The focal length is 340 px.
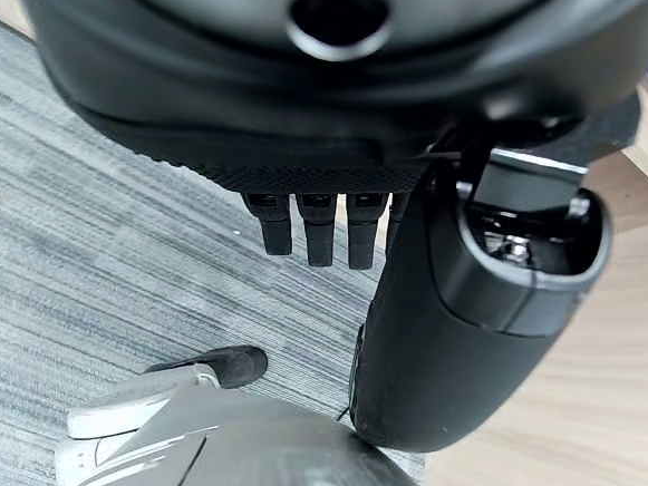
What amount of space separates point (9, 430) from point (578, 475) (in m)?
0.726

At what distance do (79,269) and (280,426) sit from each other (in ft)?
1.709

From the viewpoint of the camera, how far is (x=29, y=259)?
50.8cm

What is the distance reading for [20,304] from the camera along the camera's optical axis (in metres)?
0.493

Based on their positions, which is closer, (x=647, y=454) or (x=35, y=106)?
(x=647, y=454)

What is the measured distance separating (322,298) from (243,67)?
2.011 ft

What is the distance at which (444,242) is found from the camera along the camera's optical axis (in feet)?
0.186

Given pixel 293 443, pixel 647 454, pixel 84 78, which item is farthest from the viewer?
pixel 647 454

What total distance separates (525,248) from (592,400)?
486 mm

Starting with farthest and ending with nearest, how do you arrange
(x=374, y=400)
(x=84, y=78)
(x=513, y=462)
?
(x=513, y=462)
(x=374, y=400)
(x=84, y=78)

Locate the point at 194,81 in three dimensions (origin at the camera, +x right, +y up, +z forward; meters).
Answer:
(-0.018, 0.022, 0.048)

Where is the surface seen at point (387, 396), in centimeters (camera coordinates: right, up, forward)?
(1.7, -3.9, 8.5)

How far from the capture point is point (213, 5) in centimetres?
4.1

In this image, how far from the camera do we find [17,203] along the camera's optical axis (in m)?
0.518

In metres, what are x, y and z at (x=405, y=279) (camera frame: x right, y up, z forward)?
(0.017, -0.007, 0.068)

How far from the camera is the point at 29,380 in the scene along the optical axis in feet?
1.581

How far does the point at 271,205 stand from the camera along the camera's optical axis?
0.140 meters

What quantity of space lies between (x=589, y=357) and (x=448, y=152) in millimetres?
501

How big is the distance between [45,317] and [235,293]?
0.257 metres

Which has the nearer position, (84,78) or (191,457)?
(84,78)

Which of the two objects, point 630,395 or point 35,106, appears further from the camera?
point 35,106

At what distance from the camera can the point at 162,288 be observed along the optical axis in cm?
55.5

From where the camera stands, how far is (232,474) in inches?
4.01
